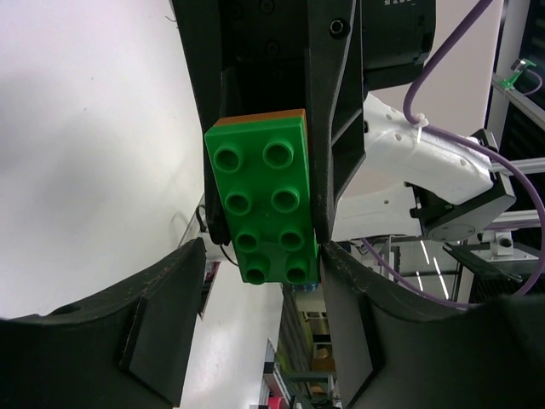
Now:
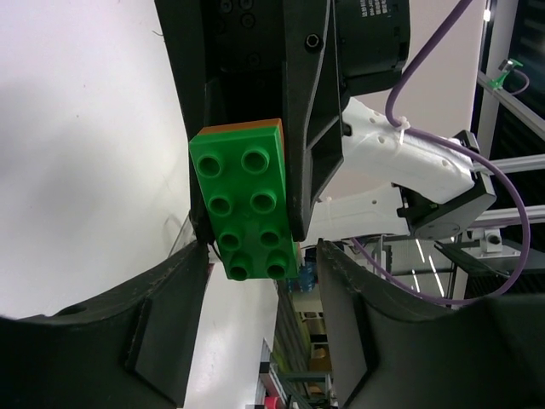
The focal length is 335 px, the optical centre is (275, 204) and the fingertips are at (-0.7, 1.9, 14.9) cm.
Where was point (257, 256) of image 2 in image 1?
[276, 258]
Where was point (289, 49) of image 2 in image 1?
[312, 35]
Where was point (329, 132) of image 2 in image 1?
[351, 126]
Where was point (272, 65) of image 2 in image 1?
[291, 53]
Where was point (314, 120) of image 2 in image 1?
[338, 112]
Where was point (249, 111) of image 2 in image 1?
[266, 100]
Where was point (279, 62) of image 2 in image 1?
[301, 50]
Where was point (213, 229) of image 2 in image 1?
[229, 229]
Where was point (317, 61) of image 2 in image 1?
[343, 48]
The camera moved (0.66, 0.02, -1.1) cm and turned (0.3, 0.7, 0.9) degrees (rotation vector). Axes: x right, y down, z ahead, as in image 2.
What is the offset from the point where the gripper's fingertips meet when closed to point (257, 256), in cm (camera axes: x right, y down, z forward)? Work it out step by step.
In image 1: (276, 258)
Lens distortion: small
With the camera's turn undone = (276, 258) rotated by (-0.3, -0.7, -0.9) degrees = (273, 260)
Shift in x = 273 - 257 = 16 px
Pixels from centre = 273 - 275 = -2 px
Depth = (focal length * move right - pixels from centre * move ahead) / shift = (335 * 0.66 - (-2) * (-1.1)) / 16 = (221.1 - 2.2) / 16 = 218.9 / 16 = 13.7 cm
Right of the camera = (x - centre x) * depth / focal length = (257 - 275) * 13.7 / 335 = -0.7 cm
Down from the camera = (y - centre y) * depth / focal length = (256 - 204) * 13.7 / 335 = 2.1 cm
From the fingertips = (right, down, depth) - fingertips = (-0.7, 2.1, 13.7) - (-0.7, 1.9, 14.9) = (0.0, 0.2, -1.2) cm
Between the fingers? yes
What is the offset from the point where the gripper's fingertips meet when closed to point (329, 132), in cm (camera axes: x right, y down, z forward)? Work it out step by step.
In image 1: (351, 126)
Lens distortion: small
With the camera's turn undone = (351, 126) rotated by (-0.3, -0.7, -0.9) degrees = (345, 127)
Shift in x = 345 - 329 = 16 px
Pixels from centre = 345 - 275 = 70 px
Depth = (focal length * move right - pixels from centre * move ahead) / shift = (335 * 0.66 - 70 * (-1.1)) / 16 = (221.1 - (-77)) / 16 = 298.1 / 16 = 18.6 cm
Right of the camera = (x - centre x) * depth / focal length = (329 - 275) * 18.6 / 335 = 3.0 cm
Down from the camera = (y - centre y) * depth / focal length = (132 - 204) * 18.6 / 335 = -4.0 cm
From the fingertips = (right, down, depth) - fingertips = (3.0, -4.0, 18.6) - (-0.7, 1.9, 14.9) = (3.7, -5.9, 3.7) cm
Between the fingers? no
